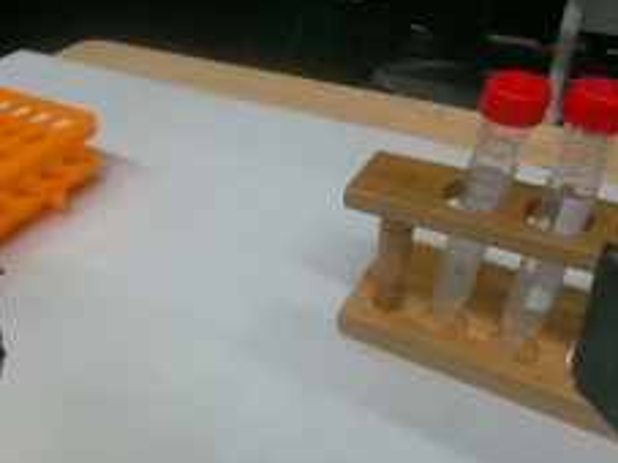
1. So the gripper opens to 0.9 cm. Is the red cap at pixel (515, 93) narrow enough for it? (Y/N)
N
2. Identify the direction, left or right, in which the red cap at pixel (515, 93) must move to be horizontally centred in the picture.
left
